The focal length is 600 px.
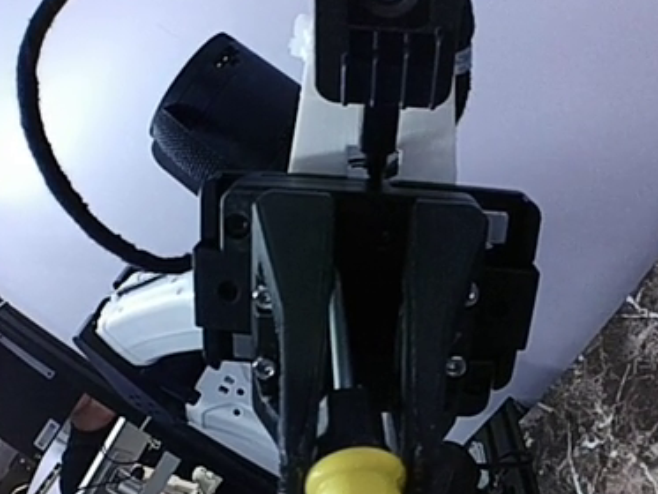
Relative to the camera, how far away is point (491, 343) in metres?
0.184

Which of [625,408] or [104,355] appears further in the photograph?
[625,408]

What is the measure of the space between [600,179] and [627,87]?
0.105 metres

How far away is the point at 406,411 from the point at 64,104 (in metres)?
0.641

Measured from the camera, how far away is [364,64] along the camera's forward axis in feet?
0.471

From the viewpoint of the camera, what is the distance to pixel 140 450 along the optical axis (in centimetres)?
86.6

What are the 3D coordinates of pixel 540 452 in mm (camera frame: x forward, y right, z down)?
(584, 223, 214)

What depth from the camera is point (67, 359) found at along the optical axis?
0.728 metres

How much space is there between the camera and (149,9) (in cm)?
59.6

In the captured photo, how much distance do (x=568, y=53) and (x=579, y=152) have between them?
106 millimetres

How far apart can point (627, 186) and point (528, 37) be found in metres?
0.194

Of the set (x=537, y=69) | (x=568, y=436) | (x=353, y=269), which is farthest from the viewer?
(x=537, y=69)

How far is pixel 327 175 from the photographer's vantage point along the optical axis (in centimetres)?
18.2

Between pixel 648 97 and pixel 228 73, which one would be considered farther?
pixel 648 97

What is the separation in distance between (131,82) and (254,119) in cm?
45.1

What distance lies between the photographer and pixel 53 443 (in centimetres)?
85.1

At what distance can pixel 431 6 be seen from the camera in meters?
0.134

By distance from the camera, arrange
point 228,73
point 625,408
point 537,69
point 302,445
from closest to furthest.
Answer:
1. point 302,445
2. point 228,73
3. point 625,408
4. point 537,69

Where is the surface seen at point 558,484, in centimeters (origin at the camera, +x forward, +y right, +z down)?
(52.1, 22.1, 22.6)

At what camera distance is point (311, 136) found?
0.592 ft

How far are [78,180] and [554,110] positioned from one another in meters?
0.538

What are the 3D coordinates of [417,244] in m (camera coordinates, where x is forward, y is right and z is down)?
(0.142, 0.021, -0.001)

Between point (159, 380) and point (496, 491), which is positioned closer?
point (159, 380)
